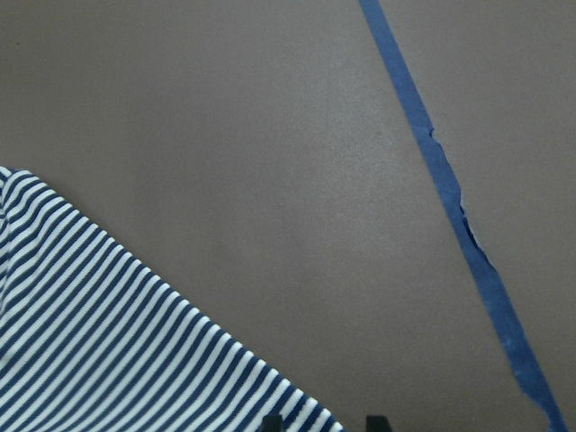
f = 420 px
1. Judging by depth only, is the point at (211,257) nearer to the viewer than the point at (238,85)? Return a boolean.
True
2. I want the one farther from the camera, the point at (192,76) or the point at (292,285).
The point at (192,76)
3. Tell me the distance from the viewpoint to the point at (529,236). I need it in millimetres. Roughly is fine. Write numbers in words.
One hundred seventy-five millimetres
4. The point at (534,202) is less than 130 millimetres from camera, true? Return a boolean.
False
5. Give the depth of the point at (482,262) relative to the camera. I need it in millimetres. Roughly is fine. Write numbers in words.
One hundred seventy-four millimetres
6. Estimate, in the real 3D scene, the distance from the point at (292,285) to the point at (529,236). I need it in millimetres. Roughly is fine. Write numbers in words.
One hundred two millimetres
